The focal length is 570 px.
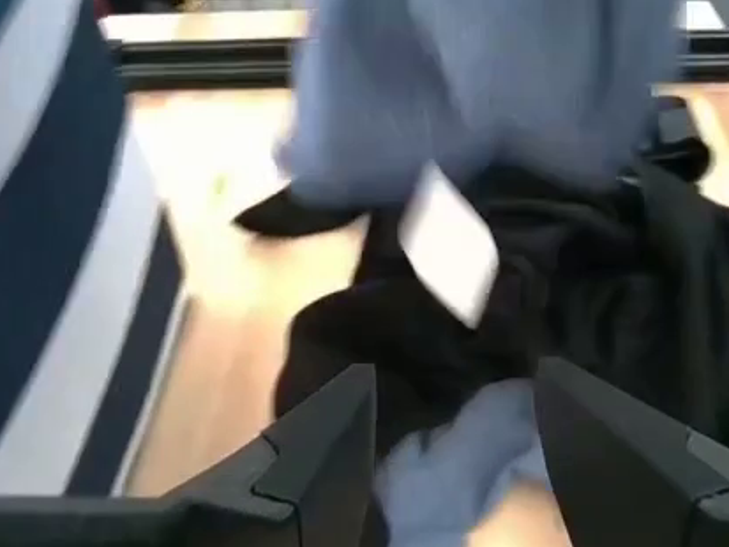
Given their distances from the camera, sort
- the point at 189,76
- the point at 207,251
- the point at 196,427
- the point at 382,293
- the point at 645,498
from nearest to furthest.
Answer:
the point at 645,498, the point at 382,293, the point at 196,427, the point at 207,251, the point at 189,76

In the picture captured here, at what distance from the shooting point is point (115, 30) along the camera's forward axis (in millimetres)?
743

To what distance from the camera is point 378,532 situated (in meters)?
0.274

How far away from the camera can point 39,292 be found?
0.725 feet

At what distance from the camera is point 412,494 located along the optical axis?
30.9cm

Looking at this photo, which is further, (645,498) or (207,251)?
(207,251)

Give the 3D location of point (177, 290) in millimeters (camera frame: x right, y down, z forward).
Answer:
(-130, 12, 412)

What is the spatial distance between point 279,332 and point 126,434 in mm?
123

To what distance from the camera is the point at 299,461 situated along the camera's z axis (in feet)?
0.218

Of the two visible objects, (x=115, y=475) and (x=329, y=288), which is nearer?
(x=115, y=475)

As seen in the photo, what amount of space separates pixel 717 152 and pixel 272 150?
40.9cm

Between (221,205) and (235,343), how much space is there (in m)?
0.152

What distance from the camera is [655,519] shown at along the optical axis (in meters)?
0.062

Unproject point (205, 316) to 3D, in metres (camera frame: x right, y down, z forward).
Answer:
(-0.116, 0.032, 0.429)

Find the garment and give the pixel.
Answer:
(477, 74)

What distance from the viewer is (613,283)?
0.319 meters

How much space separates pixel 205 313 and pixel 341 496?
37.6 centimetres

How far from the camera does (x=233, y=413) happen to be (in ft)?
1.225
